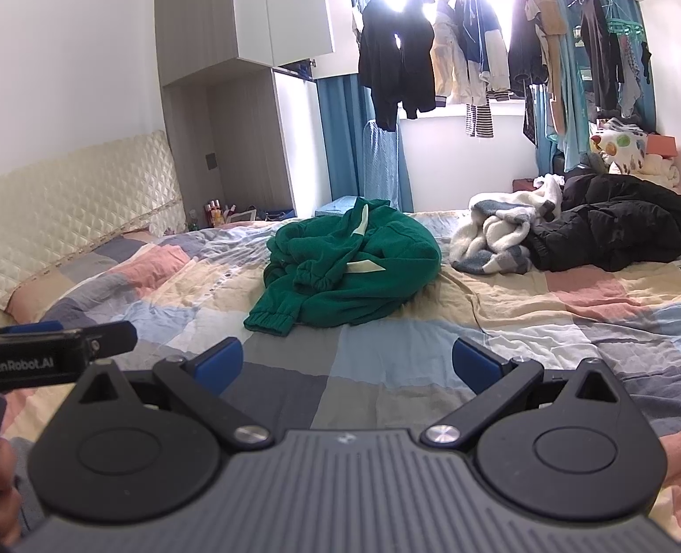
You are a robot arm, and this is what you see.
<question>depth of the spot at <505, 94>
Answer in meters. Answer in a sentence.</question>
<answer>Seen from the camera, the spot at <505, 94> lies at a depth of 1.468 m.</answer>
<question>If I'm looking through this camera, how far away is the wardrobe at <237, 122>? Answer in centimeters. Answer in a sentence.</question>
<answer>The distance between the lens and the wardrobe at <237, 122> is 165.5 cm.</answer>
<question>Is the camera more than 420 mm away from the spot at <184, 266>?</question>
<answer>Yes</answer>
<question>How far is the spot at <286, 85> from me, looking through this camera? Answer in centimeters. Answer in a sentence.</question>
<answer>The camera is separated from the spot at <286, 85> by 165.7 cm.</answer>
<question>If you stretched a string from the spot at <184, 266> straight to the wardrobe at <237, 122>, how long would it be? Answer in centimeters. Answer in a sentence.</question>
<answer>Measured in 3D, the distance from the spot at <184, 266> to the wardrobe at <237, 122> is 109.6 cm.</answer>
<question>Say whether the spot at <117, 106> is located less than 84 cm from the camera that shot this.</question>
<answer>No</answer>
